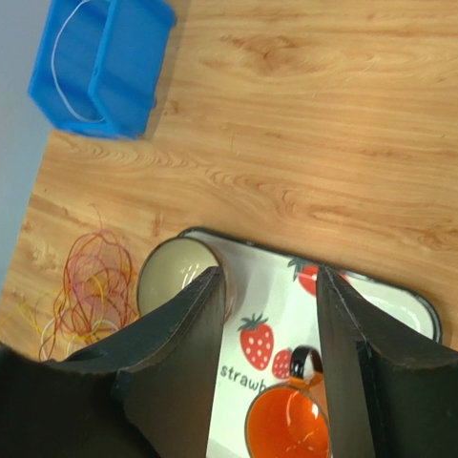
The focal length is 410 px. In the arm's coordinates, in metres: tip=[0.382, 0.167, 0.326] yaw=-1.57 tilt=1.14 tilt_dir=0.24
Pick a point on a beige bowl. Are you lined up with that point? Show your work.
Beige bowl: pixel (180, 258)
Going straight down, the gripper lands at: (406, 297)
Error right in the image ≈ -0.263 m
Error up in the image ≈ 0.052 m
Image right, in the arm's axes = (cos(yaw), sin(yaw)) = (cos(-1.57), sin(-1.57)) = (0.001, -1.000)
Image up, in the arm's axes = (-sin(yaw), cos(yaw)) = (1.000, 0.001)
Move = error right × image right + error up × image up = -0.263 × (0.001, -1.000) + 0.052 × (1.000, 0.001) = (0.052, 0.263) m
Goal = tip + move = (0.382, 0.167) + (0.052, 0.263) = (0.434, 0.430) m
Length of the move = √(0.052² + 0.263²) = 0.268 m
Lined up (within 0.02 m)? 0.268 ≥ 0.02, so no
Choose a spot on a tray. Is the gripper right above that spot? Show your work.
Tray: pixel (274, 276)
Going straight down, the gripper lands at: (406, 297)
Error right in the image ≈ -0.154 m
Error up in the image ≈ 0.028 m
Image right, in the arm's axes = (cos(yaw), sin(yaw)) = (cos(-1.57), sin(-1.57)) = (0.001, -1.000)
Image up, in the arm's axes = (-sin(yaw), cos(yaw)) = (1.000, 0.001)
Move = error right × image right + error up × image up = -0.154 × (0.001, -1.000) + 0.028 × (1.000, 0.001) = (0.028, 0.154) m
Goal = tip + move = (0.382, 0.167) + (0.028, 0.154) = (0.410, 0.321) m
Length of the move = √(0.028² + 0.154²) = 0.157 m
Lined up (within 0.02 m)? 0.157 ≥ 0.02, so no
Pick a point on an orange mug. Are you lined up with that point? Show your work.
Orange mug: pixel (288, 415)
Going straight down, the gripper lands at: (406, 297)
Error right in the image ≈ -0.132 m
Error up in the image ≈ -0.125 m
Image right, in the arm's axes = (cos(yaw), sin(yaw)) = (cos(-1.57), sin(-1.57)) = (0.001, -1.000)
Image up, in the arm's axes = (-sin(yaw), cos(yaw)) = (1.000, 0.001)
Move = error right × image right + error up × image up = -0.132 × (0.001, -1.000) + (-0.125) × (1.000, 0.001) = (-0.125, 0.132) m
Goal = tip + move = (0.382, 0.167) + (-0.125, 0.132) = (0.257, 0.299) m
Length of the move = √((-0.125)² + 0.132²) = 0.182 m
Lined up (within 0.02 m)? 0.182 ≥ 0.02, so no
